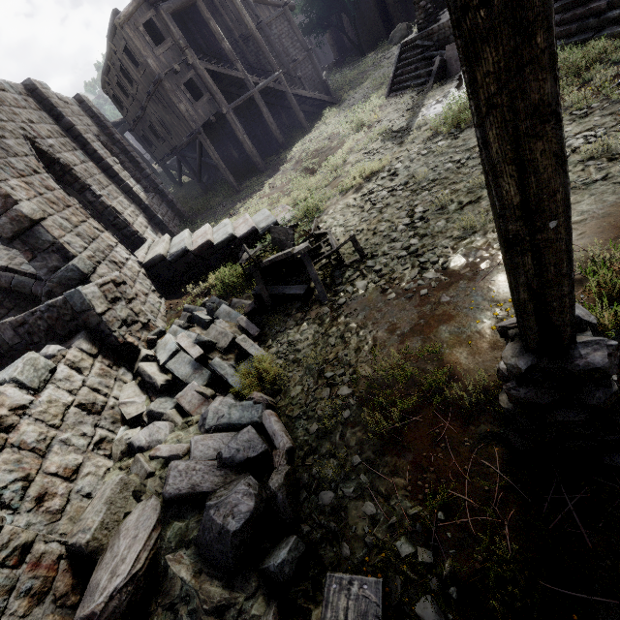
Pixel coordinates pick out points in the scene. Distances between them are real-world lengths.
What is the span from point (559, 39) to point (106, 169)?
50.9ft

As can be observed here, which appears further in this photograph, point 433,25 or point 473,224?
point 433,25

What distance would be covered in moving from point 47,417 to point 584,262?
7.38 metres

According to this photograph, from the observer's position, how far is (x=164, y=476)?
396 cm

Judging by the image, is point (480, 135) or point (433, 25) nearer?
point (480, 135)

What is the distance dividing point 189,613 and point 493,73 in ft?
14.9

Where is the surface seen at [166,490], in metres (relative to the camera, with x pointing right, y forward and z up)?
(-1.64, 3.54, -2.06)

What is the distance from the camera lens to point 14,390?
4.20 meters

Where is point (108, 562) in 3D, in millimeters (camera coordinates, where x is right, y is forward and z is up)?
(-2018, 3111, -2533)

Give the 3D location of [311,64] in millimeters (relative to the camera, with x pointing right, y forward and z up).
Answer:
(110, 23516, 18629)

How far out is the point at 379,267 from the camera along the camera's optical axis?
5.87m

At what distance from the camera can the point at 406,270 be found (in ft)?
18.0

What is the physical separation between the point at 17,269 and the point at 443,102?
59.3 ft

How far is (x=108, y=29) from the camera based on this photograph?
16016 millimetres

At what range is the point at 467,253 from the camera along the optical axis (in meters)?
4.97

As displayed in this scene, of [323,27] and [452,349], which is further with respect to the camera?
[323,27]

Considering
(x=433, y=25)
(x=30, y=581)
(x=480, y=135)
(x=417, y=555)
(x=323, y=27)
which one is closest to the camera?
(x=480, y=135)

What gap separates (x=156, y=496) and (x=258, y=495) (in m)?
1.38

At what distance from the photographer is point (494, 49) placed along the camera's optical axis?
3.63ft

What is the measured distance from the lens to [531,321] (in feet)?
6.35

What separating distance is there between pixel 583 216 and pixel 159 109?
22.2 m

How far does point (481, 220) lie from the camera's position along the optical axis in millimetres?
5180

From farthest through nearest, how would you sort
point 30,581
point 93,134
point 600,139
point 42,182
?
point 93,134 > point 42,182 > point 600,139 > point 30,581
